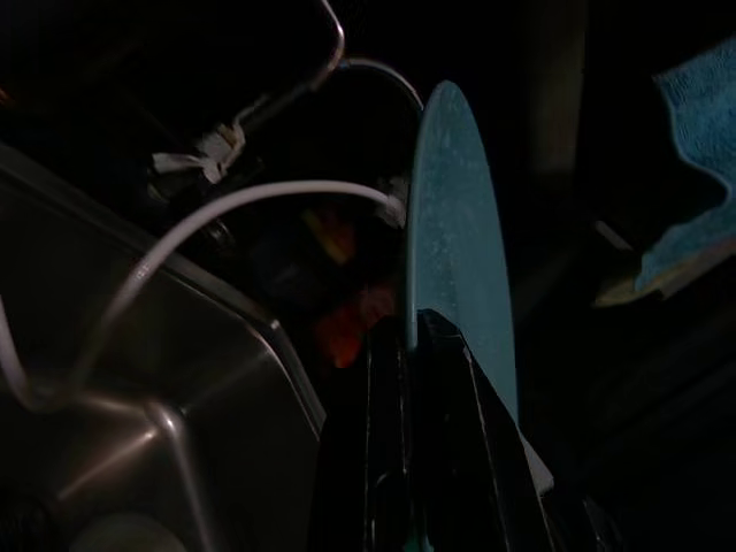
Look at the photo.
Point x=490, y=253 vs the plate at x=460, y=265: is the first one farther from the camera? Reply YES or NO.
YES
